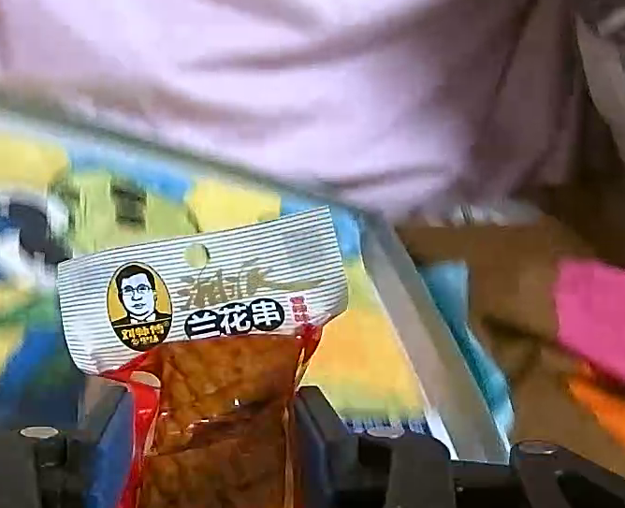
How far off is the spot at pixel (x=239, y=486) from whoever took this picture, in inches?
5.6 inches from the camera.
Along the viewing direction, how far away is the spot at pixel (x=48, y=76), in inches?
Depth: 15.8 inches.
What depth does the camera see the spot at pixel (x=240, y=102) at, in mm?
Maybe 480 millimetres.
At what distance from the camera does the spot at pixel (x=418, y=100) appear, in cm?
I'd estimate 58.1 centimetres.
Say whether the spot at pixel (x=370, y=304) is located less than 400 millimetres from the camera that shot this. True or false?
false
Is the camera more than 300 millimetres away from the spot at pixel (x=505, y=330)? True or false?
true
